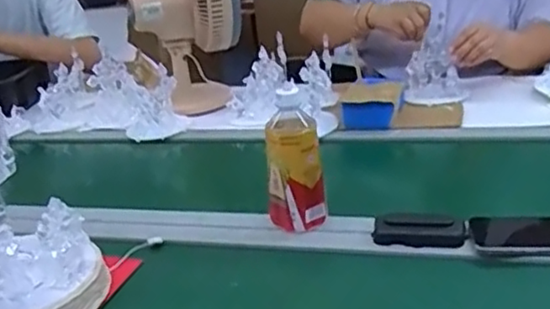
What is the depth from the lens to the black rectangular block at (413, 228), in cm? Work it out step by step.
Edges: (373, 230), (466, 232)
True size parallel to the image plane ≈ 11.2 cm
Size in pixels = √((466 - 373)² + (232 - 230)²) = 93 px
Focal length ≈ 650 px
Distance from the camera = focal length · true size / size in pixels = 650 · 11.2 / 93 = 78.3 cm
